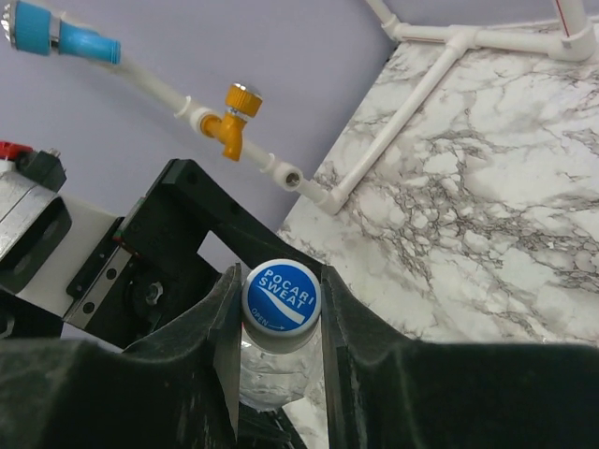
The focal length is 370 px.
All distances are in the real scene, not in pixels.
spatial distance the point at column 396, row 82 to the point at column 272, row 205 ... 0.350 m.
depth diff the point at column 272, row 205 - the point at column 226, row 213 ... 0.565 m.
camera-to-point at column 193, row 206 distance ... 0.216 m.
